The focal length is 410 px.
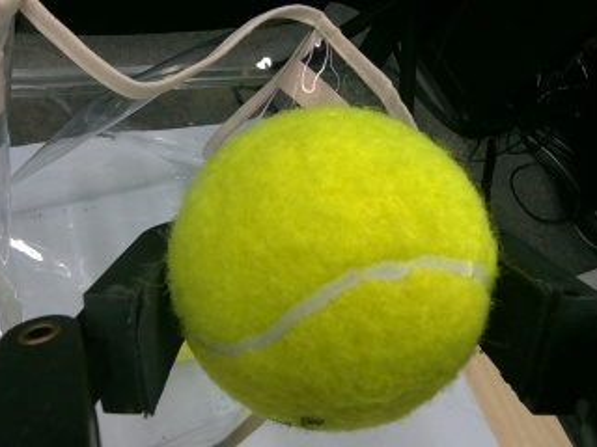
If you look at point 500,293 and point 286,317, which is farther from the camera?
point 500,293

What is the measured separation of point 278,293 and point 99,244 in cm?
31.0

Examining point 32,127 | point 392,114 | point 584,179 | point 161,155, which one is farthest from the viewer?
point 584,179

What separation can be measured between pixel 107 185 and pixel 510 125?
1.592 metres

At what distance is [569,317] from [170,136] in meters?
0.368

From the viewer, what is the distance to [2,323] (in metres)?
0.276

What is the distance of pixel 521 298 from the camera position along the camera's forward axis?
0.257 ft

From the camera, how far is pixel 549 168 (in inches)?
62.82

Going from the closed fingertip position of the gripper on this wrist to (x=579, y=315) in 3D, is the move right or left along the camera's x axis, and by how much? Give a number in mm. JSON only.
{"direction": "right", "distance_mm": 42}

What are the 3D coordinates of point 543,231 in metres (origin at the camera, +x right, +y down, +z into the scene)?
(0.859, 0.030, 1.435)

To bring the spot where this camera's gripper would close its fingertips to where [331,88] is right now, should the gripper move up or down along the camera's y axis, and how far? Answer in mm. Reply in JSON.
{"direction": "up", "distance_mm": 106}

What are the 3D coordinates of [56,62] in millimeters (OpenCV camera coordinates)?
(-696, -465, 1140)

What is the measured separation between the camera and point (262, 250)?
0.063 metres

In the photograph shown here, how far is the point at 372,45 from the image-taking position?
1391 millimetres

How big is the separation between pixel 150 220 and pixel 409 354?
1.061 feet

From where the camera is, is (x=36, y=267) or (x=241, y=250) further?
(x=36, y=267)

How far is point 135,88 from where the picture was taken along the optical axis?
0.615 feet

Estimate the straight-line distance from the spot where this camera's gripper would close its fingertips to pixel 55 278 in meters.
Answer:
0.275

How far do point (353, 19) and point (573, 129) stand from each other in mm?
1109

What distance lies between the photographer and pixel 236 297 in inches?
2.58

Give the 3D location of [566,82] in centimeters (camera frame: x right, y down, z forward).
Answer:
(102.9, -54.2, 157.5)

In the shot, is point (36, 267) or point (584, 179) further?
point (584, 179)

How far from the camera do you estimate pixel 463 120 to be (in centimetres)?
153.5

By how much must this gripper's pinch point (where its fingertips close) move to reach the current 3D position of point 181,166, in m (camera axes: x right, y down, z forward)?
(-0.114, -0.061, 0.260)

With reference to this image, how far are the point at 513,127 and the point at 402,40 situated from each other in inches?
24.21

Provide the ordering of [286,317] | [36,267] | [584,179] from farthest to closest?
1. [584,179]
2. [36,267]
3. [286,317]

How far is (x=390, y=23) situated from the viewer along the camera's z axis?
1.306 meters
